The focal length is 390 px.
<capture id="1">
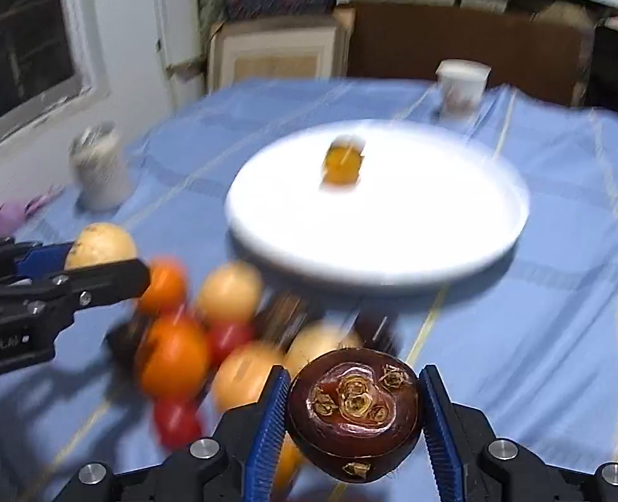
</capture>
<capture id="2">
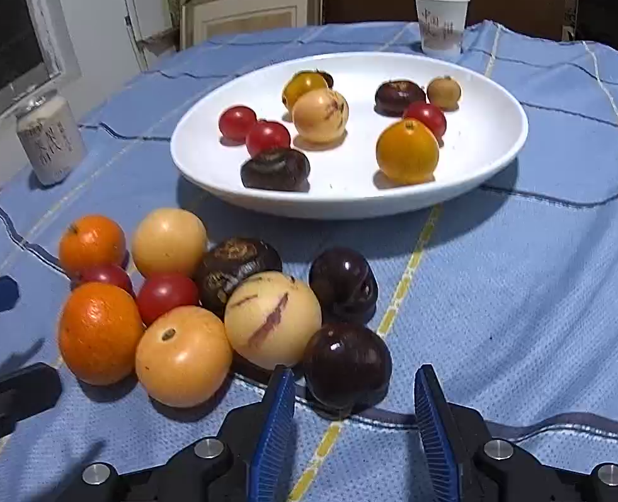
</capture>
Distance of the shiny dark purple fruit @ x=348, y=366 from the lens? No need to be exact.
~0.13m.
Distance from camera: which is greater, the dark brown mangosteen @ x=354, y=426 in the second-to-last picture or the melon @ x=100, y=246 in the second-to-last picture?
The melon.
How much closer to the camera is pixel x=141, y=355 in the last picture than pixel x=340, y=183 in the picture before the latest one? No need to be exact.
0.22m.
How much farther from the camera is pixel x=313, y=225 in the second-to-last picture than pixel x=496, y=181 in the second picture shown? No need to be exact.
0.10m.
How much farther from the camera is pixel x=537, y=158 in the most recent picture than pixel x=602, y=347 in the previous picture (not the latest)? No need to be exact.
0.05m.
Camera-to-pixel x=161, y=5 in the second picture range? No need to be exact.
~1.34m.
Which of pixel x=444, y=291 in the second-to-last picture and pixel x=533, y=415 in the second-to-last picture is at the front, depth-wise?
Pixel x=533, y=415 in the second-to-last picture.
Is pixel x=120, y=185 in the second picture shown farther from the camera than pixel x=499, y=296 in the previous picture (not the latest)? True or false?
True.
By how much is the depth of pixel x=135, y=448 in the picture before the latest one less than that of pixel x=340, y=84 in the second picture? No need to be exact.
0.16m.
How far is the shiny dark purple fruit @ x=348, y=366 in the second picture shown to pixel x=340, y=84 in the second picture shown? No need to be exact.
~0.30m.
